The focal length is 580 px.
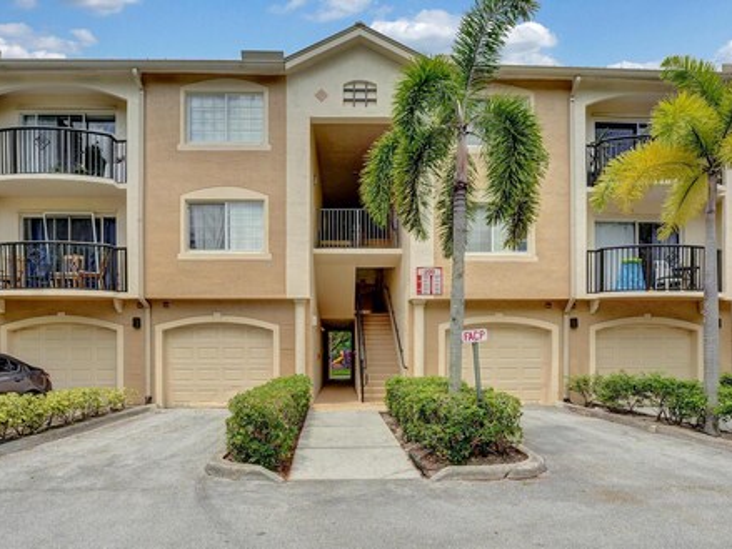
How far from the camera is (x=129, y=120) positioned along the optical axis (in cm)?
1400

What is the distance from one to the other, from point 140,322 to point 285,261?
3.91 metres

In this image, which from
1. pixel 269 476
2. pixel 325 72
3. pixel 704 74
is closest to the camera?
pixel 269 476

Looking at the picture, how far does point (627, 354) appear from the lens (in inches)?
595

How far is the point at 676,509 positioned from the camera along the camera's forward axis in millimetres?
6230

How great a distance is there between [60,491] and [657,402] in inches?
400

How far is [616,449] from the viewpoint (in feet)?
29.9

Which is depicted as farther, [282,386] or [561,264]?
[561,264]

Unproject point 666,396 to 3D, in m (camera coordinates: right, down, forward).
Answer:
(5.60, 2.27, 10.85)

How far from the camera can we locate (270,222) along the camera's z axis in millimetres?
14105

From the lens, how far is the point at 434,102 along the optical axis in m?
8.61

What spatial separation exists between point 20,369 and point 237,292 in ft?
15.5

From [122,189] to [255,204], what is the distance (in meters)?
3.19

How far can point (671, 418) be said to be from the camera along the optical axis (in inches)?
430

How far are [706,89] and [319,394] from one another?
471 inches

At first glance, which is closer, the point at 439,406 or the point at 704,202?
the point at 439,406

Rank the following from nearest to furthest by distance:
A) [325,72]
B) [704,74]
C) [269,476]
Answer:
[269,476], [704,74], [325,72]

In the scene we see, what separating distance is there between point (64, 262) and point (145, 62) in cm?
508

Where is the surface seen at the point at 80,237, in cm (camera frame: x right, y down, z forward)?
(-726, -93, 1483)

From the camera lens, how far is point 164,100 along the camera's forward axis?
14.1 m

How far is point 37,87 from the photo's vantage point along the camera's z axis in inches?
550

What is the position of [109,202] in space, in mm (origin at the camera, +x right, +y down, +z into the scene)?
(-6473, -1808, 14689)
